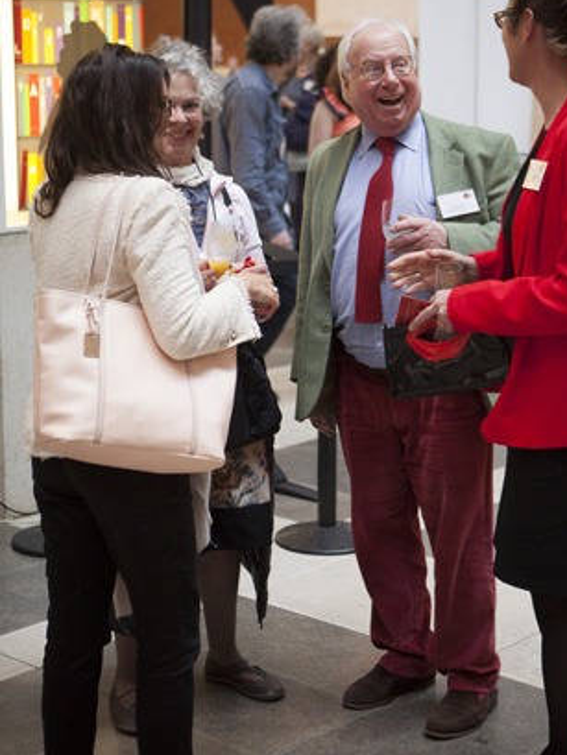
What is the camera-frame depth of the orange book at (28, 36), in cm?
585.5
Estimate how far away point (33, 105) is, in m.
5.867
